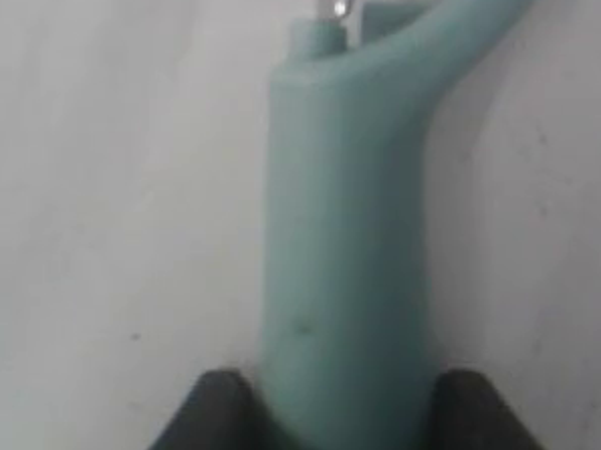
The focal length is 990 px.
Straight-line distance, the surface at 481,237 to the surface at 420,422: 0.9 inches.
Relative to the camera, the surface at 420,422 sits at a depth of 4.4 inches.
The segment joining the surface at 396,364 and the surface at 489,408 has a length of 0.4 inches.
